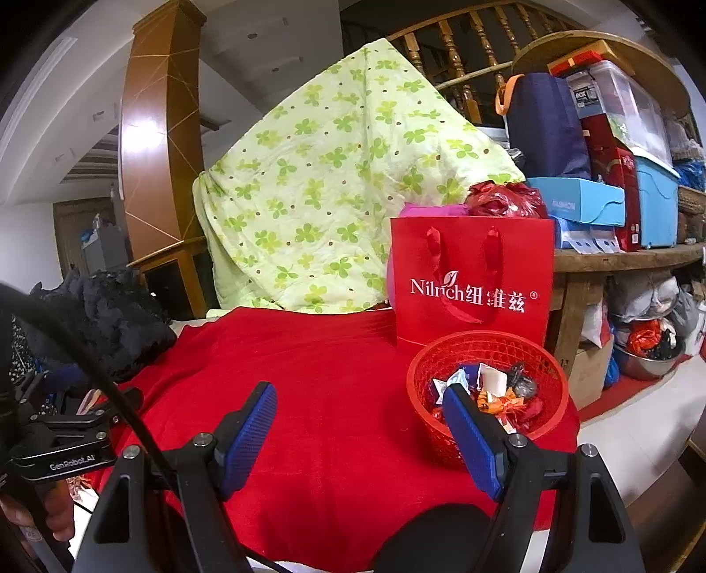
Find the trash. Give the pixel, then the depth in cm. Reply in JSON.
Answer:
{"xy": [490, 392], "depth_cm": 35.6}

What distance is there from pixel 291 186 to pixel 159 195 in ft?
2.221

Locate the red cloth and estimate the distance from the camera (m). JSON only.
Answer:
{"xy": [336, 388], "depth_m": 0.589}

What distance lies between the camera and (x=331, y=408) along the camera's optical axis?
52.4 centimetres

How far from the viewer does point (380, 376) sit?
1.983 ft

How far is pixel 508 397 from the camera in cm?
34.1

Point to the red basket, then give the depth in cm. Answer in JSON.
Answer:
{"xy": [547, 375], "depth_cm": 33.4}

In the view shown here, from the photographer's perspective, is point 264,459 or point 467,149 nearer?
point 264,459

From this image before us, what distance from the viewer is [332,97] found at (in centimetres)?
102.9

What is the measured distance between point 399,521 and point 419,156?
0.945 m

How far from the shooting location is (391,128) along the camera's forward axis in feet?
2.867

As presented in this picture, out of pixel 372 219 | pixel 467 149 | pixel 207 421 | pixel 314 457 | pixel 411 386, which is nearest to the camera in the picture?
pixel 411 386

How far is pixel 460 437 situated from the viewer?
0.095m

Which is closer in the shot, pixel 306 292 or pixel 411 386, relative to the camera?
pixel 411 386

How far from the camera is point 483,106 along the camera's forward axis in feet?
3.546

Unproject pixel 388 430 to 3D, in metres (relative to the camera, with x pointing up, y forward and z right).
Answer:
(-0.211, 0.441, 0.054)

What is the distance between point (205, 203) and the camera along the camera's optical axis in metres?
1.129

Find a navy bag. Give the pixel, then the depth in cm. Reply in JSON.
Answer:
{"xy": [543, 128], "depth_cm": 48.7}

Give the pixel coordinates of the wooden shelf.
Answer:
[618, 258]

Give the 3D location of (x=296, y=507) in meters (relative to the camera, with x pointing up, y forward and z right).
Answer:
(-0.291, 0.315, -0.089)

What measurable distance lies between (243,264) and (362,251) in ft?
1.773

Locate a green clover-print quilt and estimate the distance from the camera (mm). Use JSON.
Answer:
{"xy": [327, 194], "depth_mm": 1168}

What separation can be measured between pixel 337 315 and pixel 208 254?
0.821 m
